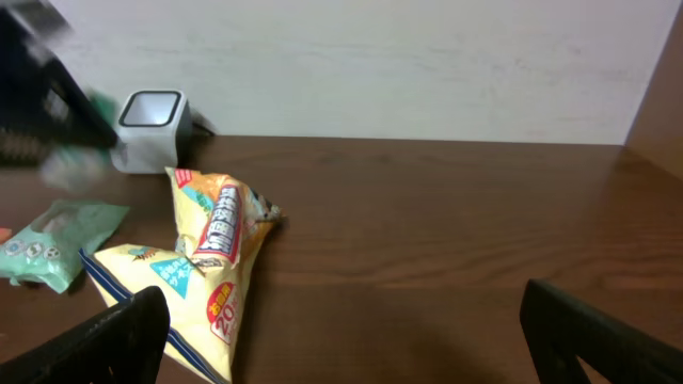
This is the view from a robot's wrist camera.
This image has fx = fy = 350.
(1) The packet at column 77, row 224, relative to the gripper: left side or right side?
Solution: left
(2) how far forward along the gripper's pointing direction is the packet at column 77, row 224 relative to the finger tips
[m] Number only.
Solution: 0.211
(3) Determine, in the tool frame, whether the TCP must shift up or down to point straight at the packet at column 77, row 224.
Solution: down
